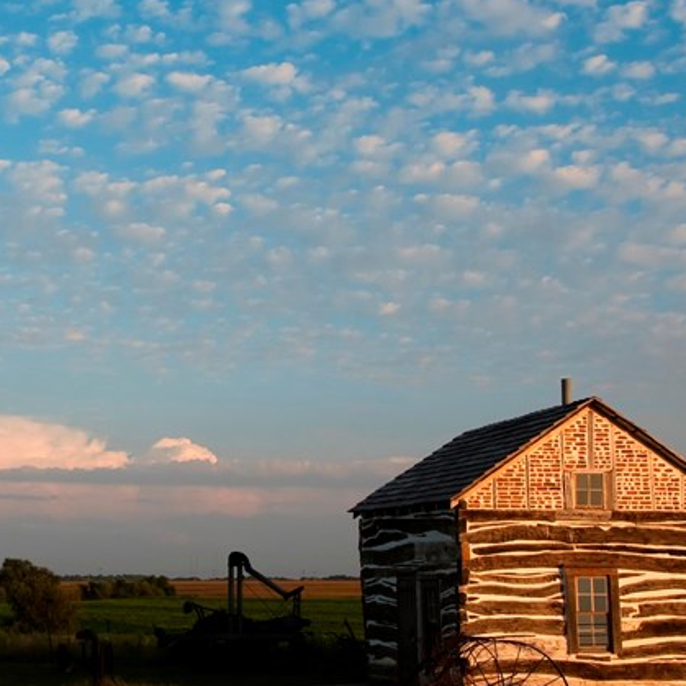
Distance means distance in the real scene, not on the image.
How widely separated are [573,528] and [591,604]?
1535 millimetres

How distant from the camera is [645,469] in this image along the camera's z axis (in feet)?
83.7

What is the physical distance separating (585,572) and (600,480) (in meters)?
1.84

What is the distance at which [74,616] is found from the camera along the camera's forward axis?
174 ft

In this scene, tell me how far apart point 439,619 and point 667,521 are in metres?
5.05

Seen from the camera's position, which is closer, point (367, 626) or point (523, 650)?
point (523, 650)

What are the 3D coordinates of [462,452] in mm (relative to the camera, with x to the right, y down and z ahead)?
(2610, 2404, 27476)

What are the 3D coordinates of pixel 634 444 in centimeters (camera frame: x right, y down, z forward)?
(586, 205, 2542)

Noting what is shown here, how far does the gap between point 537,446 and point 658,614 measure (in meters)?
4.14

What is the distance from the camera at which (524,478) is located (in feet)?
80.6

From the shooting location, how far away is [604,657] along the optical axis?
2438 centimetres

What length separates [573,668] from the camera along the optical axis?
947 inches

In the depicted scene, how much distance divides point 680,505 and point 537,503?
10.5 ft

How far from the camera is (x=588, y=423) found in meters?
25.1

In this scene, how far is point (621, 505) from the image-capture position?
25.1 metres

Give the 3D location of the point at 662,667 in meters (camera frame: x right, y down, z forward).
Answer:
(6.27, 6.37, 24.90)

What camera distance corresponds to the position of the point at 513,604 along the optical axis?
78.7ft

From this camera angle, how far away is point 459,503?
23.9 metres

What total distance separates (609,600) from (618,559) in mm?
820
